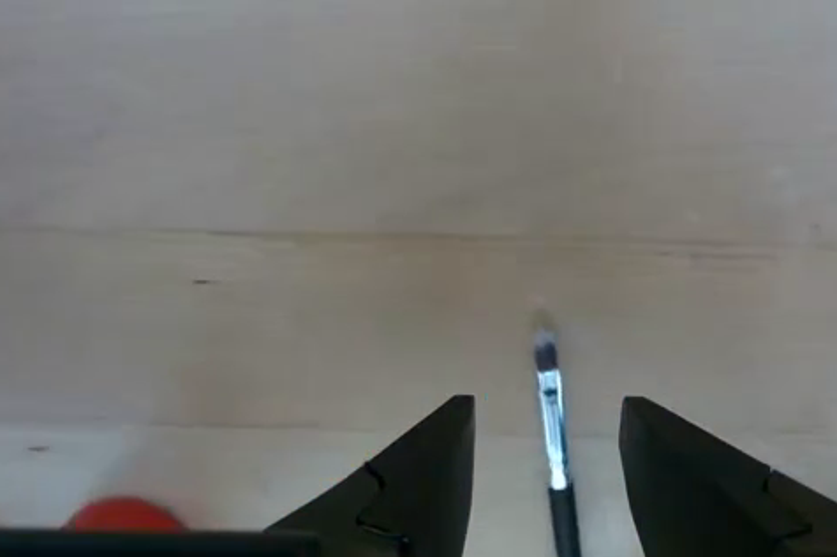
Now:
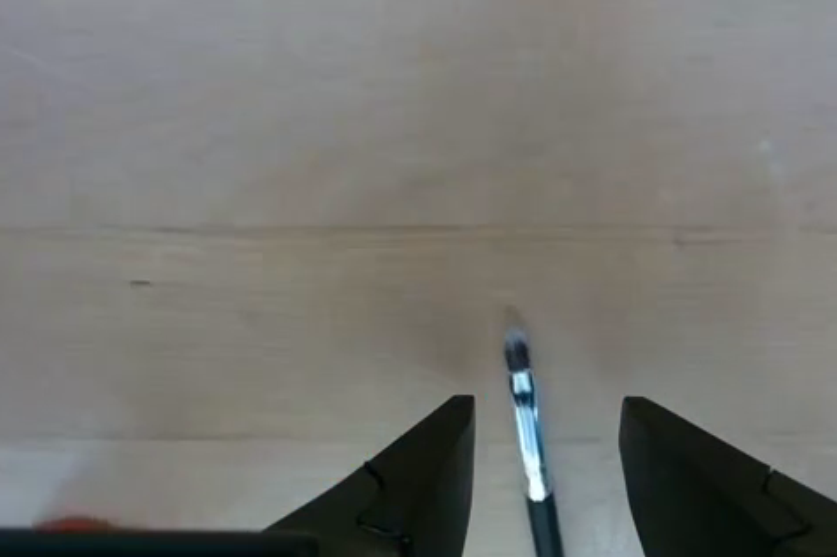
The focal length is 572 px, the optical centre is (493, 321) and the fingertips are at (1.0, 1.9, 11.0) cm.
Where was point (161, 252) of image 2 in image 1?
[218, 255]
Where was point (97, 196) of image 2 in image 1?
[159, 203]
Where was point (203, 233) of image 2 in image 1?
[256, 238]
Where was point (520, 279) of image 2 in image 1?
[550, 286]
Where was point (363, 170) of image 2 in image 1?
[406, 184]
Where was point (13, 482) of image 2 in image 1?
[68, 463]
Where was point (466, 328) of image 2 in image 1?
[496, 330]
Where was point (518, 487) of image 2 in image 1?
[543, 478]
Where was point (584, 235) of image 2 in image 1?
[608, 247]
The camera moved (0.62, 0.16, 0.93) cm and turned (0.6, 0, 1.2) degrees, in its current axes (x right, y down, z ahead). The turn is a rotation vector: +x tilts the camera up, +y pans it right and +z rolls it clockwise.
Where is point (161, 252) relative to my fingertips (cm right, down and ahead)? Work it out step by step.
Same point in image 1: (218, 255)
Lens distortion: small
Corrected for the turn = (218, 255) rotated by (-0.6, 0, -1.2) degrees = (217, 267)
Disparity in x = 217 − 161 = 56 px
Pixels from centre = 217 − 493 = -276 px
Depth = (focal length × move right − pixels from centre × move ahead) ÷ disparity = (572 × 0.62 − (-276) × 0.93) ÷ 56 = (354.64 − (-256.68)) ÷ 56 = 611.32 ÷ 56 = 10.9 cm
Right of the camera = (x − centre x) × depth ÷ focal length = (161 − 493) × 10.9 ÷ 572 = -6.3 cm
Down from the camera = (y − centre y) × depth ÷ focal length = (252 − 321) × 10.9 ÷ 572 = -1.3 cm
From the fingertips = (right, down, depth) − fingertips = (-6.3, -1.3, 10.9) − (1.0, 1.9, 11.0) = (-7.3, -3.2, -0.1) cm
Is that point where the fingertips would close? no
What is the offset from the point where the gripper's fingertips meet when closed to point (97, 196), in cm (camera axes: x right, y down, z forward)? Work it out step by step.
Same point in image 1: (159, 203)
Lens distortion: small
Corrected for the turn = (159, 203) rotated by (-0.6, 0, -1.2) degrees = (157, 216)
Disparity in x = 157 − 97 = 60 px
Pixels from centre = 157 − 493 = -336 px
Depth = (focal length × move right − pixels from centre × move ahead) ÷ disparity = (572 × 0.62 − (-336) × 0.93) ÷ 60 = (354.64 − (-312.48)) ÷ 60 = 667.12 ÷ 60 = 11.1 cm
Right of the camera = (x − centre x) × depth ÷ focal length = (97 − 493) × 11.1 ÷ 572 = -7.7 cm
Down from the camera = (y − centre y) × depth ÷ focal length = (196 − 321) × 11.1 ÷ 572 = -2.4 cm
From the fingertips = (right, down, depth) − fingertips = (-7.7, -2.4, 11.1) − (1.0, 1.9, 11.0) = (-8.7, -4.3, 0.1) cm
Is that point where the fingertips would close? no
